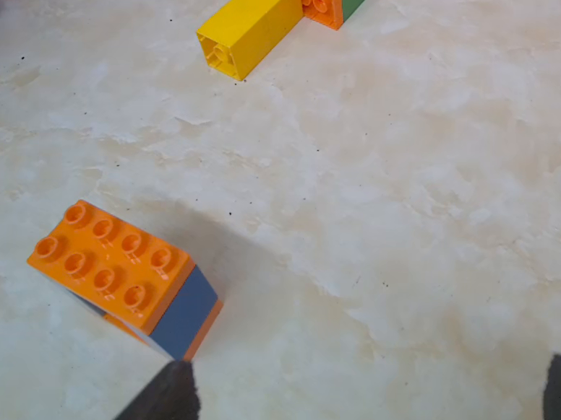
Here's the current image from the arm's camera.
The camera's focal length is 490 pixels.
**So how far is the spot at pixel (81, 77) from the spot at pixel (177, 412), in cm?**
Around 32.5 cm

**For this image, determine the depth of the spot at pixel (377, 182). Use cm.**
Around 29.2 cm

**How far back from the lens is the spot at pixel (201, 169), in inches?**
Around 12.6 in

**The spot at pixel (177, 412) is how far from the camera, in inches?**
Around 4.0 in

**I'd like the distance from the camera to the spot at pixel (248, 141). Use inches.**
Around 12.7 in

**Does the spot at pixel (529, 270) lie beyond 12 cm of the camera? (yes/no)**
Yes

